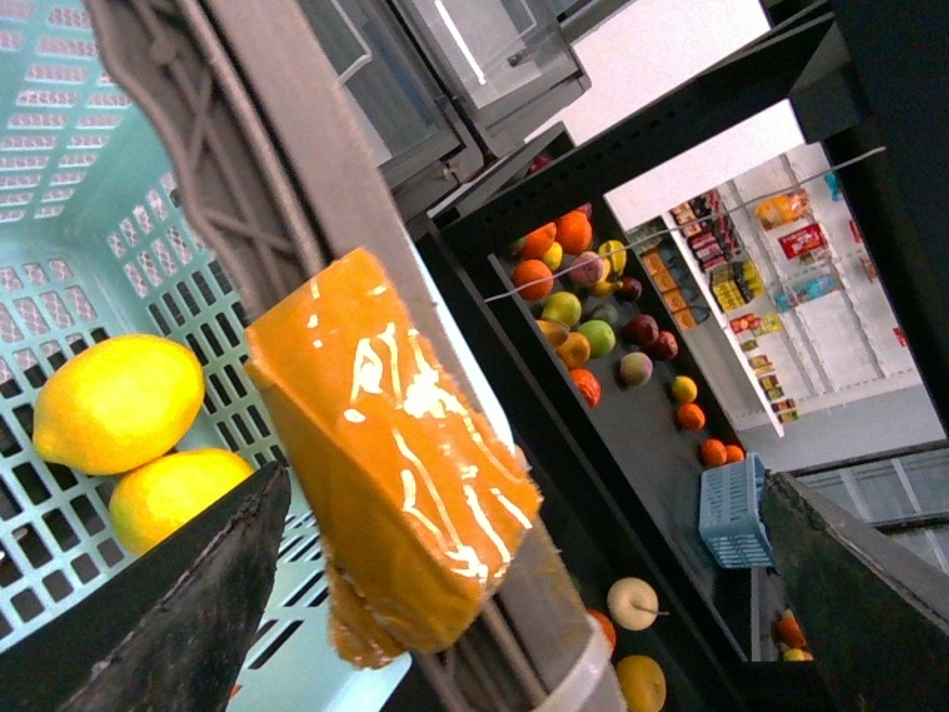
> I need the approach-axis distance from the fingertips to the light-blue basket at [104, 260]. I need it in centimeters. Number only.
26.9
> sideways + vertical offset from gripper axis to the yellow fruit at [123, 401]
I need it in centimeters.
18.2 left; 9.4 down
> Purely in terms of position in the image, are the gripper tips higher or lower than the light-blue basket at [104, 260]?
lower
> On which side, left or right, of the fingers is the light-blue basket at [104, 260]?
left
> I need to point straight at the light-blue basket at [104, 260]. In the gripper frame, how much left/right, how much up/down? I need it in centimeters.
23.6 left; 5.8 down
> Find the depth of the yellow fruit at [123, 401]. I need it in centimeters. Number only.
29.2
